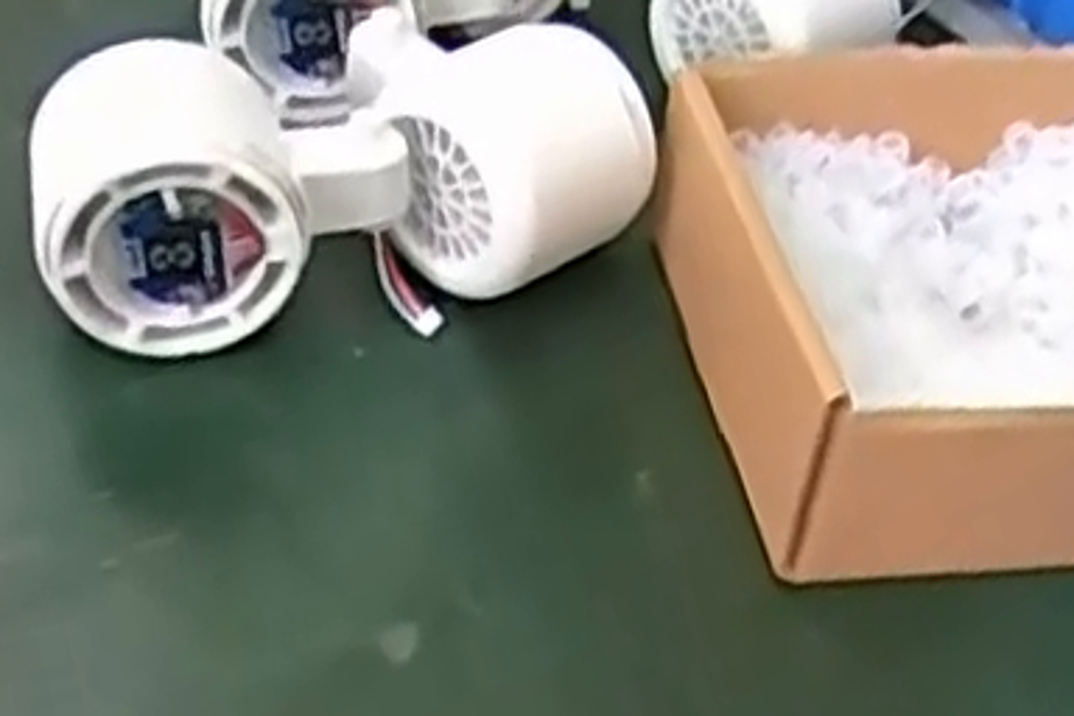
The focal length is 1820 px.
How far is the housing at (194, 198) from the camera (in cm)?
42.6
